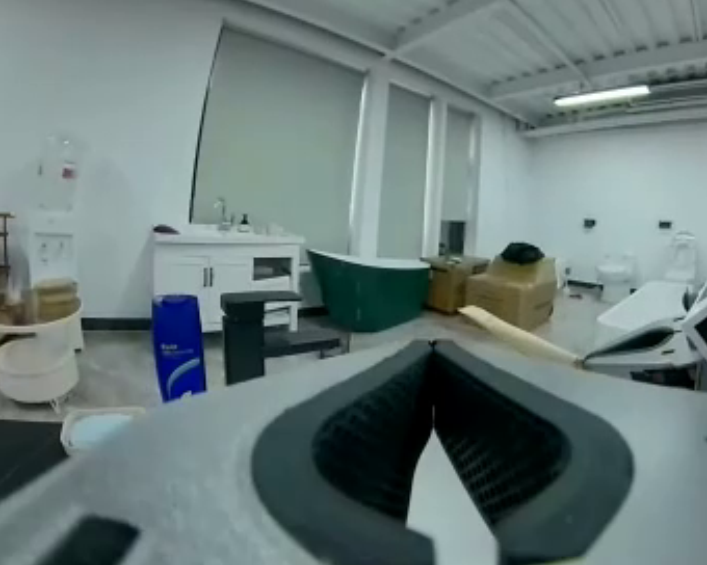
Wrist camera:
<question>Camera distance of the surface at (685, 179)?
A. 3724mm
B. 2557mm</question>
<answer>B</answer>
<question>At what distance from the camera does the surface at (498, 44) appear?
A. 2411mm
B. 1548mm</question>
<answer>A</answer>
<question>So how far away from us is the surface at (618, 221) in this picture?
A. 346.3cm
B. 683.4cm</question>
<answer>A</answer>
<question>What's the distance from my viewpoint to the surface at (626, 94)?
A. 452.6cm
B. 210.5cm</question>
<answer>B</answer>
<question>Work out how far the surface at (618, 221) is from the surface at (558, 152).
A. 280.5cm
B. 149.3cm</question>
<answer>B</answer>
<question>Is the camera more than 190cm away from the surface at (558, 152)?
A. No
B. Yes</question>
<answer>B</answer>
